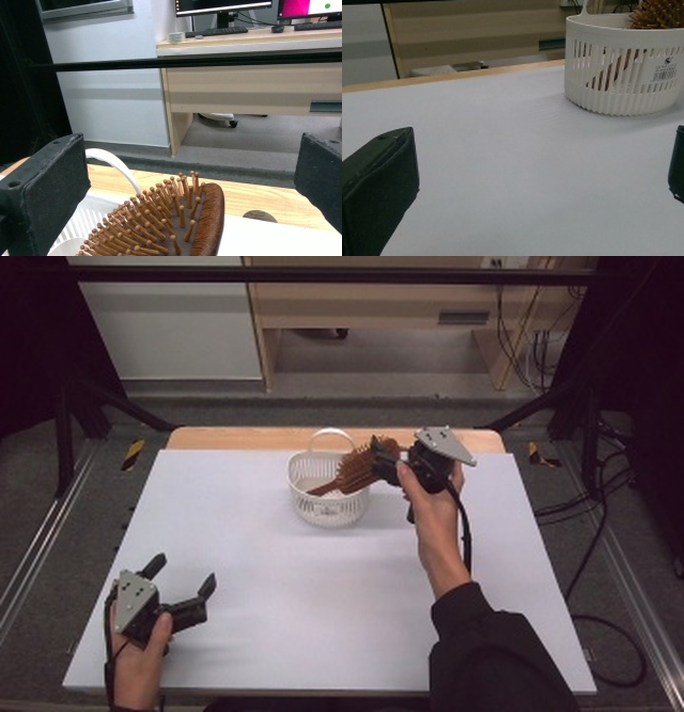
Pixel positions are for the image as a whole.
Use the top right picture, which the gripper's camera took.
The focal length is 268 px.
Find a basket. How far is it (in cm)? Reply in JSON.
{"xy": [630, 65], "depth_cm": 28.3}
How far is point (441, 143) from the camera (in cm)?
27.3
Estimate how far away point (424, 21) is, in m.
1.308
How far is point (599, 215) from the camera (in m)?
0.190
